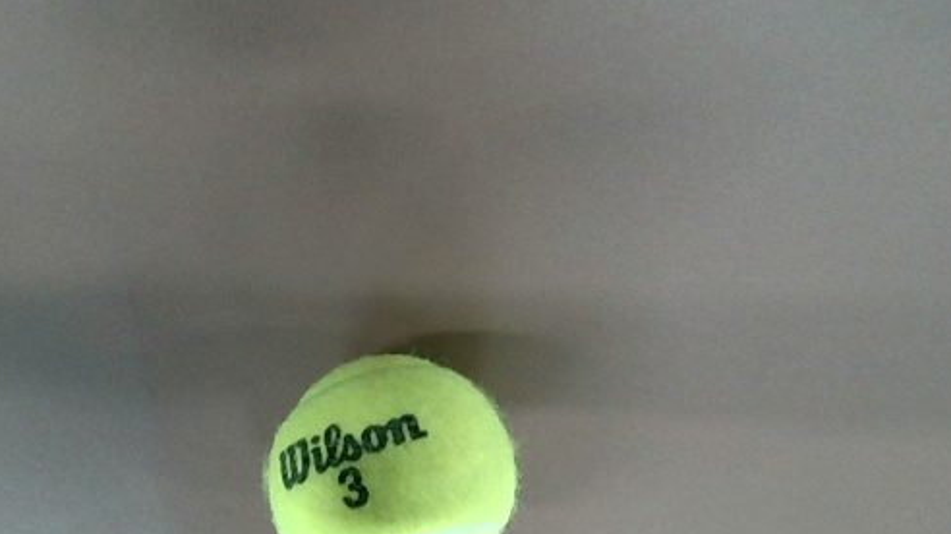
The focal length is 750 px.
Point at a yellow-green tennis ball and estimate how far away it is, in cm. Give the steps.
Pixel: (393, 478)
Endpoints: (277, 432), (503, 529)
Size in pixels = √((503 - 277)² + (529 - 432)²) = 246 px
Physical size ≈ 6.4 cm
Distance from the camera = focal length × physical size / size in pixels = 750 × 6.4 / 246 = 19.5 cm
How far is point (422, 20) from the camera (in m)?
0.179
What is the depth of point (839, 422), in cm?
22.0
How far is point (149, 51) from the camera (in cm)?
19.0
